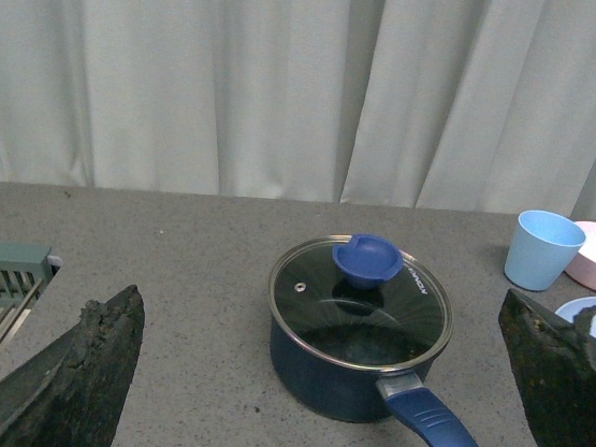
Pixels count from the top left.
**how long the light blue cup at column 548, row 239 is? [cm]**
Estimated 10.4 cm.

